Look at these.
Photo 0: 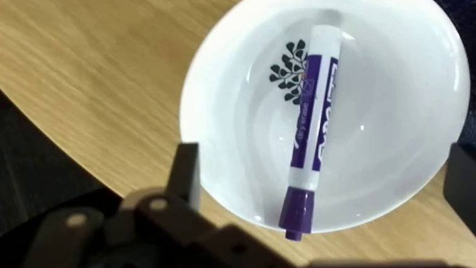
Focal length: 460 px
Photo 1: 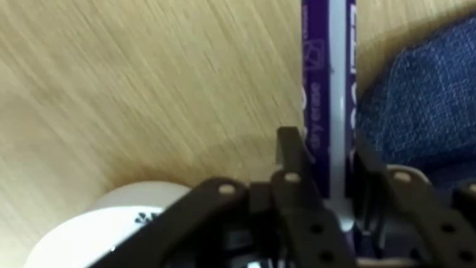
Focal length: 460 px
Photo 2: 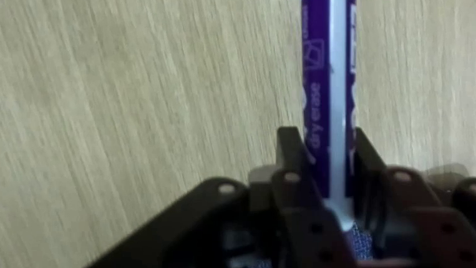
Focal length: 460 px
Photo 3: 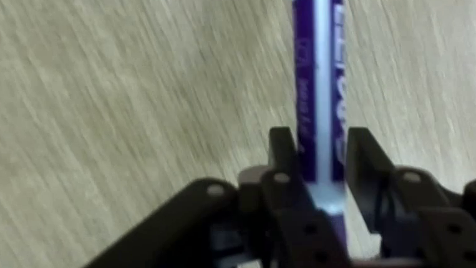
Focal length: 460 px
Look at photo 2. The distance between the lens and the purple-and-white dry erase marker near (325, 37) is 0.14 m.
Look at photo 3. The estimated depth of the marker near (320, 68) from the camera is 0.14 m.
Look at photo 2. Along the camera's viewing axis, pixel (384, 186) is 0.13 m out.
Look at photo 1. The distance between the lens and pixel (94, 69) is 0.27 m.
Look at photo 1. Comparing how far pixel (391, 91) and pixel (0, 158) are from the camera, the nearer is pixel (391, 91).
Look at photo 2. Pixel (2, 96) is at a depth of 0.24 m.
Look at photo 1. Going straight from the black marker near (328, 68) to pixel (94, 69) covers 0.17 m.
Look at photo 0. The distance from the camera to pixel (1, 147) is 1.11 m.
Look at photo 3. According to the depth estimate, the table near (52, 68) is 0.17 m from the camera.
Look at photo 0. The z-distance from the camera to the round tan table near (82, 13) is 0.25 m.
